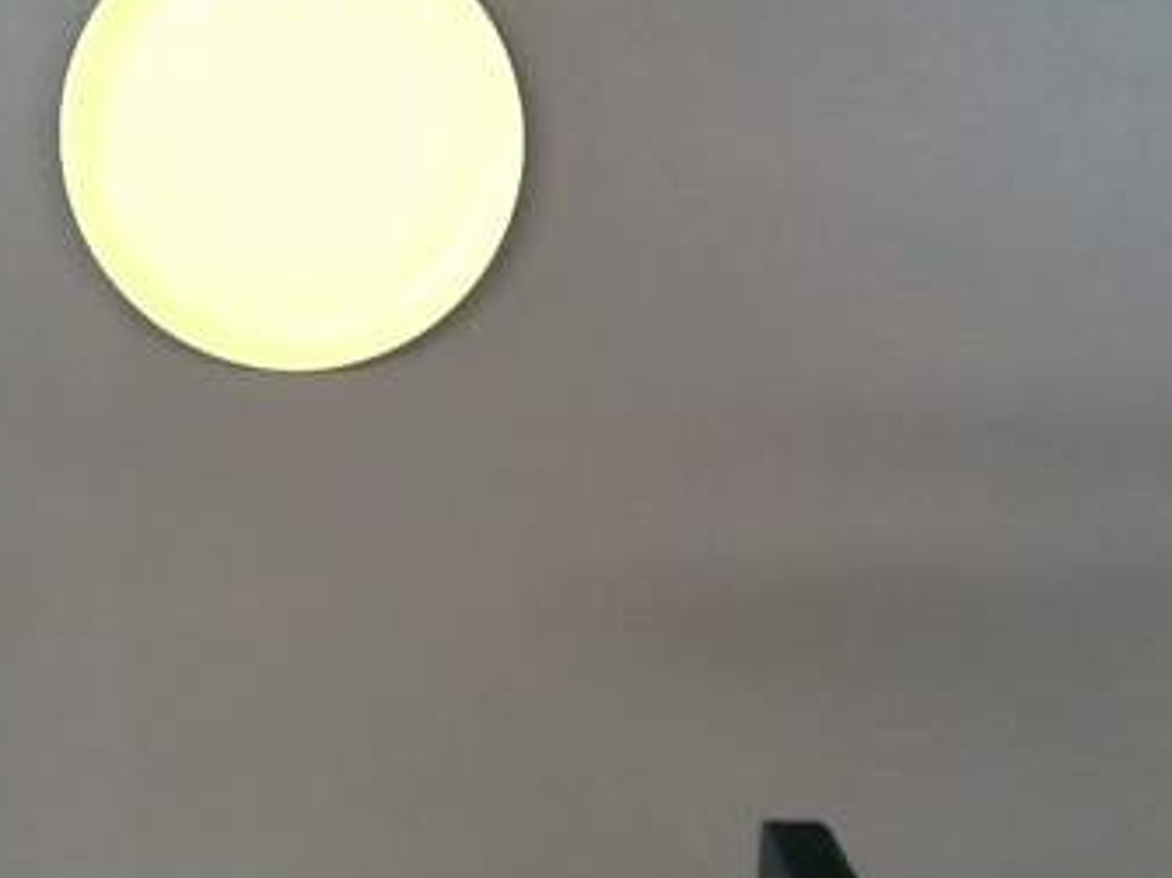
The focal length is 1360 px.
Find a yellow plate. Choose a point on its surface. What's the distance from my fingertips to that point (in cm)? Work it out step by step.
Where the fingertips would meet: pixel (374, 855), depth ~ 16.4 cm
Yellow plate: pixel (288, 120), depth ~ 55.5 cm
Forward = object depth - fingertip depth = 55.5 - 16.4 = 39.1 cm
Right of the fingertips ~ -6.1 cm
Down from the fingertips ~ -15.9 cm
Total distance = sqrt(forward**2 + right**2 + down**2) = sqrt(39.1**2 + (-6.1)**2 + (-15.9)**2) = 42.6 cm
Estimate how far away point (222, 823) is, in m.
0.609
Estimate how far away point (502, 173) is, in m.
0.555
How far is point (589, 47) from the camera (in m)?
0.557
